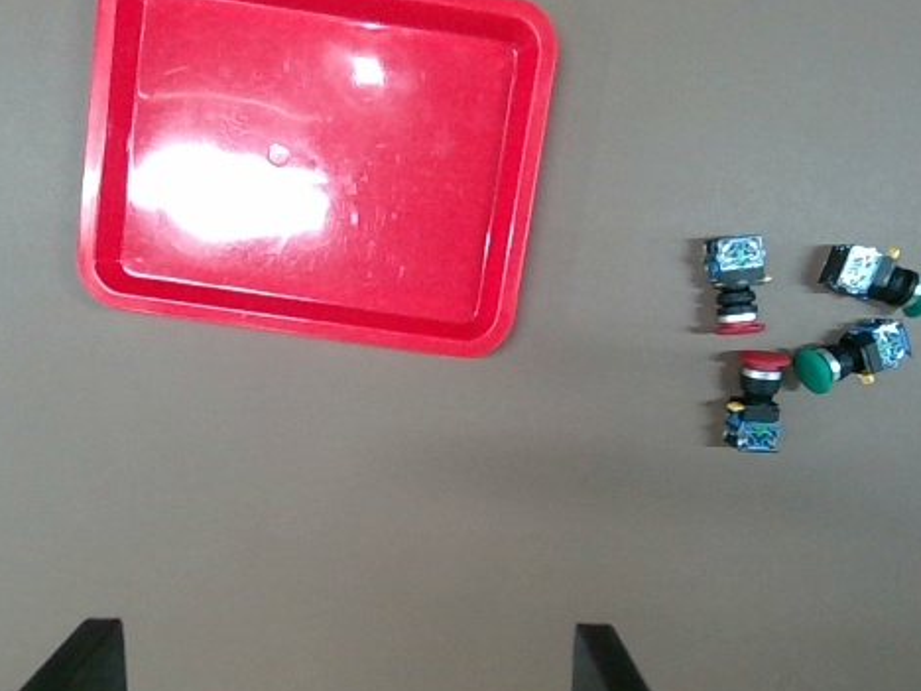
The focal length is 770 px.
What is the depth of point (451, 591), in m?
0.652
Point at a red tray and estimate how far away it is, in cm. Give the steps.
Position in the image: (319, 144)
Opposite edges: (88, 118), (538, 182)
Size in the image = √((538 - 88)² + (182 - 118)²) = 455 px
Actual size ≈ 33.6 cm
Depth = focal length × actual size / size in the image = 770 × 33.6 / 455 = 56.9 cm
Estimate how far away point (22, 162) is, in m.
0.588
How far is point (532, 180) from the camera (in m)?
0.570
